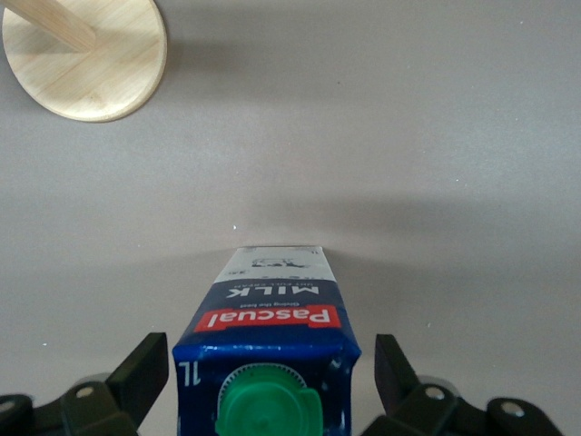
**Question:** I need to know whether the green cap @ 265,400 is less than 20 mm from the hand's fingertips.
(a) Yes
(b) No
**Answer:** b

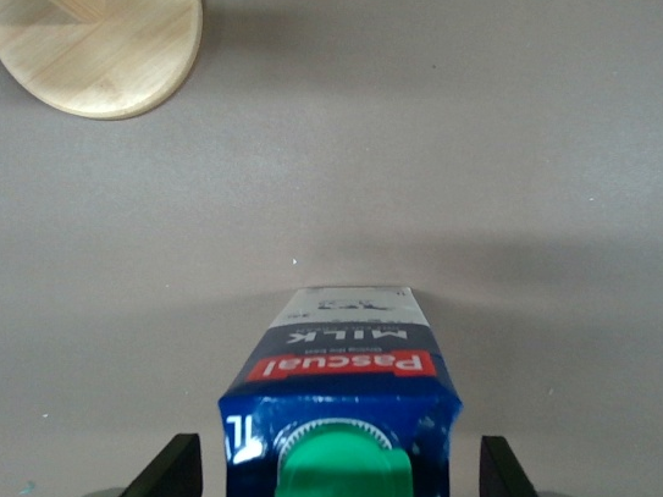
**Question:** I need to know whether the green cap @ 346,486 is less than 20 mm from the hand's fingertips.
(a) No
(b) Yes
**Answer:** a

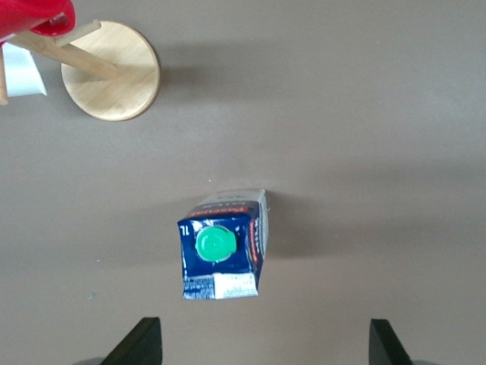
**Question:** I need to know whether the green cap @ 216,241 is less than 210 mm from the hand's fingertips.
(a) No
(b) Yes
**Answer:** b

